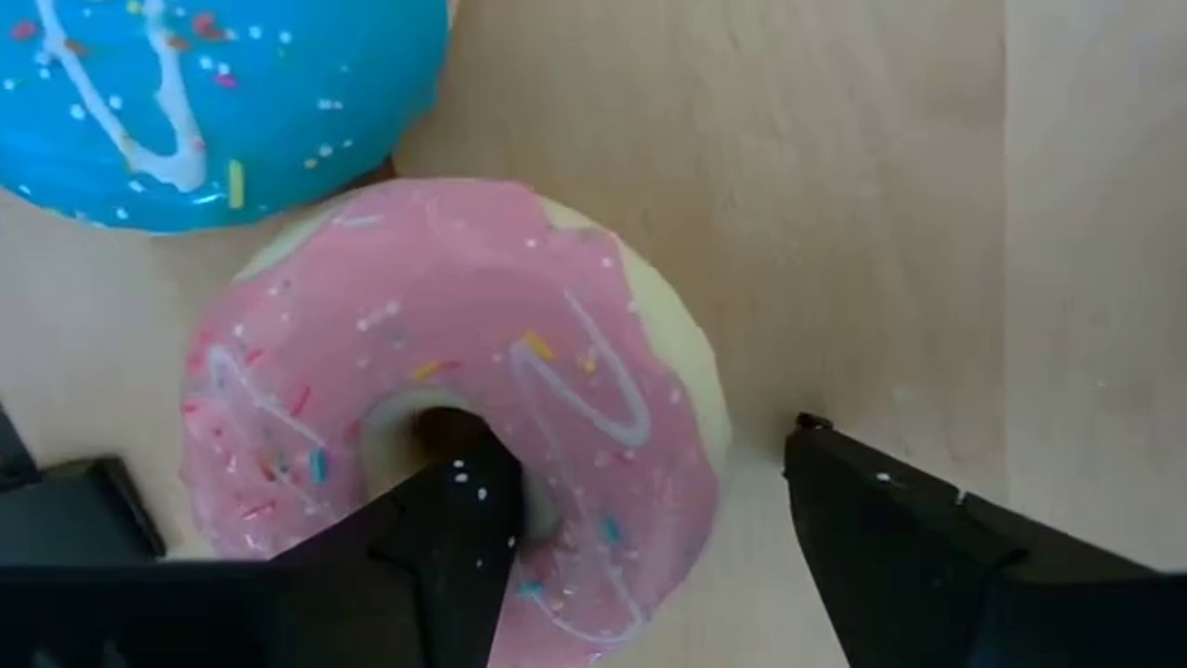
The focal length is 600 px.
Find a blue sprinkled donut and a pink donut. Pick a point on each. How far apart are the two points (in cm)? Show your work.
Blue sprinkled donut: at (204, 93), depth ~ 6.8 cm
Pink donut: at (555, 372), depth ~ 8.0 cm
Gap across the image ~ 5.1 cm
Depth gap = 8.0 - 6.8 = 1.2 cm
Straight-line distance = sqrt(gap across the image**2 + depth gap**2) = sqrt(5.1**2 + 1.2**2) = 5.2 cm
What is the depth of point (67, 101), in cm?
6.9
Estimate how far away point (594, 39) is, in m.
0.091
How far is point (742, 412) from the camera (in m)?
0.110
